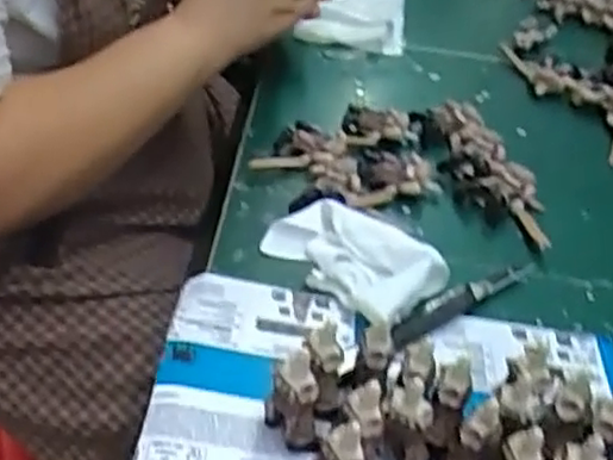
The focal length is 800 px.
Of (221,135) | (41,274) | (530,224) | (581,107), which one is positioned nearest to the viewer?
(530,224)

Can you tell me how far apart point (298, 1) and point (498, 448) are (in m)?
0.380

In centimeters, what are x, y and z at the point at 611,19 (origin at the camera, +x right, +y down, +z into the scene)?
(30.7, -21.4, 83.1)

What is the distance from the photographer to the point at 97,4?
23.56 inches

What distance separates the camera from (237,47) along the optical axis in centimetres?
59.8

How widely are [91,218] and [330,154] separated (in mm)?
232

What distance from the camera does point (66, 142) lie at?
52.6cm

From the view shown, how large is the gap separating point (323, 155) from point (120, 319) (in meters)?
0.211

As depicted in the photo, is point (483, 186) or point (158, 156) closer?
point (483, 186)

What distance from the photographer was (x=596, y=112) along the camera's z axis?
2.282 feet

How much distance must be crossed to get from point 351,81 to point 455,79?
0.093 m

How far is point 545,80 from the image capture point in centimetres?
71.1

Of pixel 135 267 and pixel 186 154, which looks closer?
pixel 135 267

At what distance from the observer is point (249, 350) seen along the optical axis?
1.487 feet

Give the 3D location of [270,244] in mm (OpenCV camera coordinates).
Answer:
(-24, 9, 518)

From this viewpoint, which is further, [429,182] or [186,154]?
[186,154]

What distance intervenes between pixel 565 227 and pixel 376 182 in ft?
0.450

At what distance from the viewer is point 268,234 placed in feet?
1.715

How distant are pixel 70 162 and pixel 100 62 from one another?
7.6 centimetres

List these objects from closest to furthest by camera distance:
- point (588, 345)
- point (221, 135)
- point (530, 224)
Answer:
point (588, 345), point (530, 224), point (221, 135)

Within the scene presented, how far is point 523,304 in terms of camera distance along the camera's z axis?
511 mm

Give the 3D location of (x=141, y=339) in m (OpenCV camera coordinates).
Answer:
(-0.132, 0.086, 0.630)

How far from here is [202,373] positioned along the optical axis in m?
0.430
